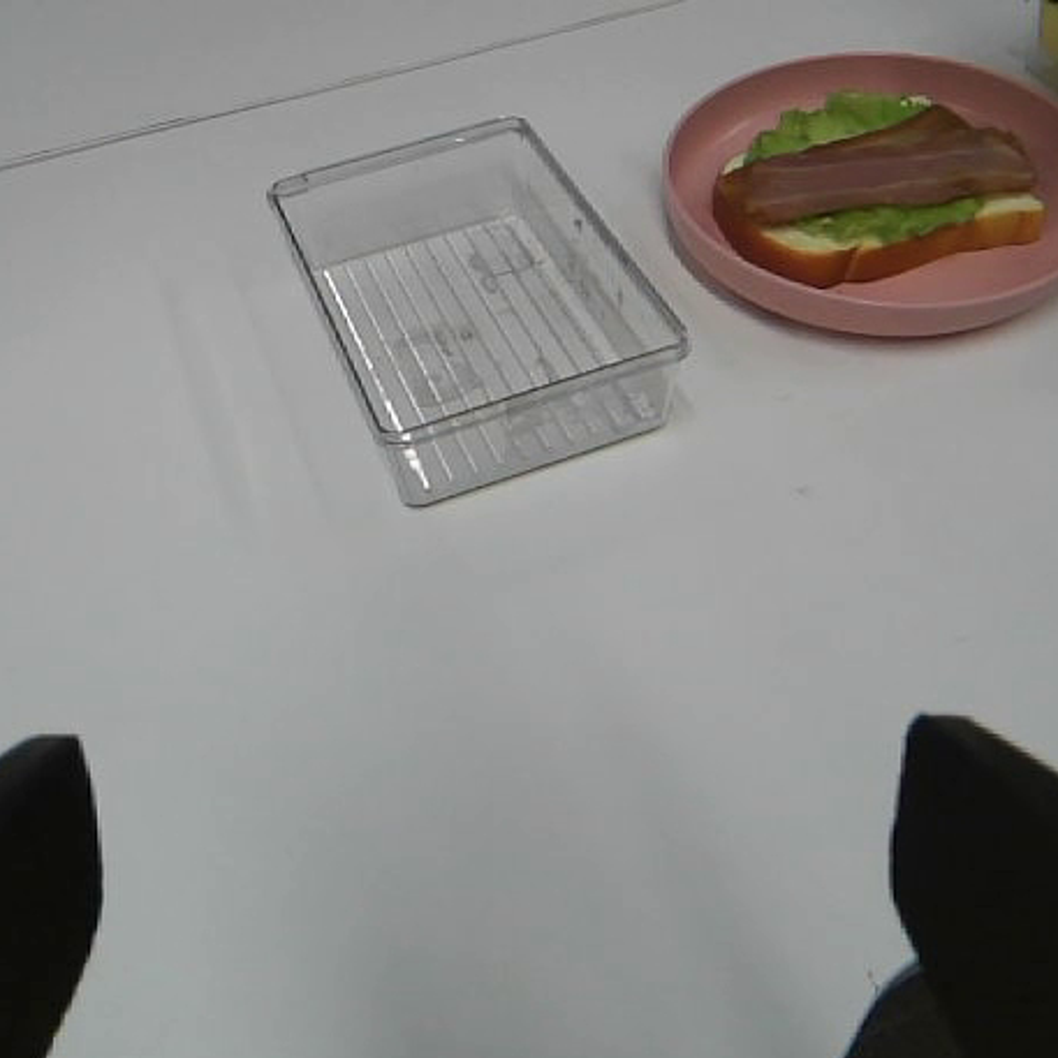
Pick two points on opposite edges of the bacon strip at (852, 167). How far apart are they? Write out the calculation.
Actual size ≈ 14.3 cm
Edge pixels: (725, 186), (1018, 144)
Apparent size = √((1018 - 725)² + (186 - 144)²) = 296 px
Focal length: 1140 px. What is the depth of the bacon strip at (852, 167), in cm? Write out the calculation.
Distance from the camera = focal length · actual size / apparent size = 1140 · 14.3 / 296 = 55.1 cm
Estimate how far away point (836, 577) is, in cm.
43.6
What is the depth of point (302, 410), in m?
0.513
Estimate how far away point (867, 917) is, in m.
0.352
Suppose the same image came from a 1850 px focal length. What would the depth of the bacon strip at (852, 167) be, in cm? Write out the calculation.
Distance from the camera = focal length · actual size / apparent size = 1850 · 14.3 / 296 = 89.4 cm
